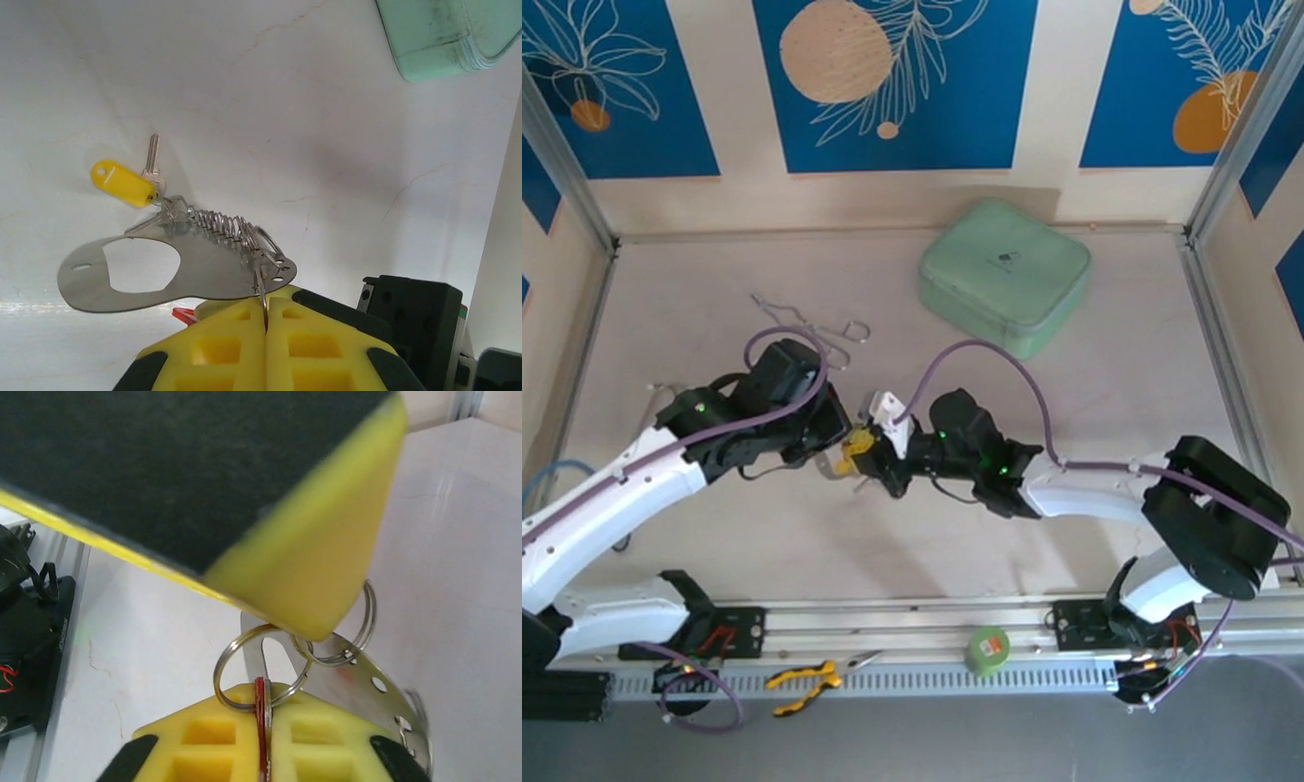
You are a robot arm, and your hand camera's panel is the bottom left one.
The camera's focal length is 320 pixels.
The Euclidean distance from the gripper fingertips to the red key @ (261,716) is 24 mm.
